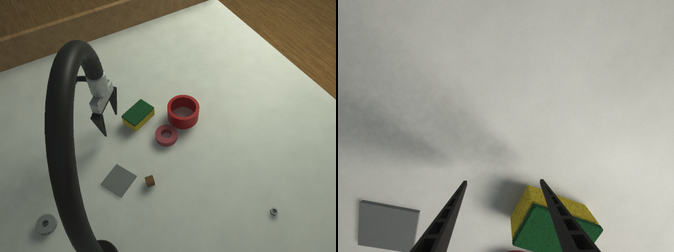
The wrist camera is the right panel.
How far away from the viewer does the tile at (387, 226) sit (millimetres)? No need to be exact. 179
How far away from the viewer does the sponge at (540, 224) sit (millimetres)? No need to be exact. 148
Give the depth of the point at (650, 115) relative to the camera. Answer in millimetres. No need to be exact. 161
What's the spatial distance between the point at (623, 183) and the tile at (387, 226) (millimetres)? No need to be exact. 310
